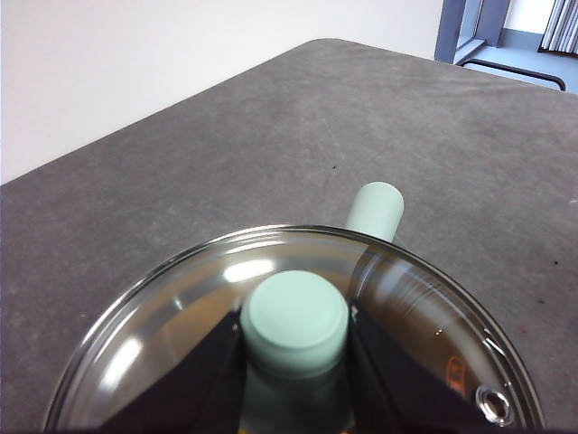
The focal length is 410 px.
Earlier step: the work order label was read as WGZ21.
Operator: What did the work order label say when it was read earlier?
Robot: It said WGZ21.
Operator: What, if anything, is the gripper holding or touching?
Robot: No gripper can be clearly made out, so I can't tell if it is touching anything.
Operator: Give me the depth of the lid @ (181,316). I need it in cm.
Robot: About 16.5 centimetres from the camera.
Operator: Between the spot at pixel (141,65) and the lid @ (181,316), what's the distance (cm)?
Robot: About 50.8 centimetres apart.
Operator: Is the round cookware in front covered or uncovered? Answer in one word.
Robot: Covered
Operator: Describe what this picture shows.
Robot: A close view of a shiny, see-through round lid with a pale green knob, with a pale green handle sticking out behind it, on a dark tabletop.
